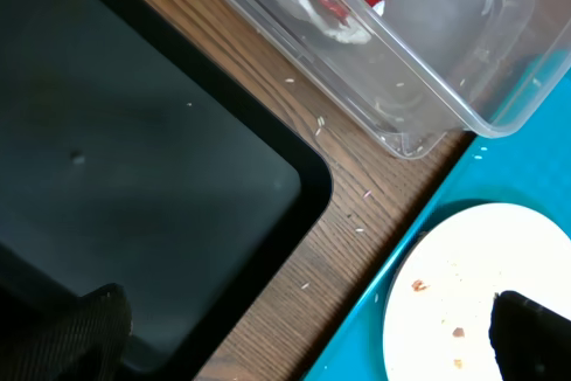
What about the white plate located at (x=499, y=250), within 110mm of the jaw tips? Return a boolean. False
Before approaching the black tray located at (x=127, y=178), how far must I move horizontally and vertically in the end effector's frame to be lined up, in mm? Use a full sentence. The sideways and vertical offset from the gripper's axis to the black tray located at (x=127, y=178) is 116mm to the left and 37mm down.
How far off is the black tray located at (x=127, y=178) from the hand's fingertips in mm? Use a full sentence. The black tray lies roughly 187mm from the fingertips.
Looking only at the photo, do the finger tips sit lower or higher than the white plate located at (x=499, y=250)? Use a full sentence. In the photo, the finger tips appear lower than the white plate located at (x=499, y=250).
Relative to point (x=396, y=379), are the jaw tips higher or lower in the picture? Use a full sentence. In the picture, the jaw tips appear higher than point (x=396, y=379).
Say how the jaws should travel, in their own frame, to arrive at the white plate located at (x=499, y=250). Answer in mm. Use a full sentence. It's 149mm to the right, 116mm down and 171mm forward in the gripper's frame.
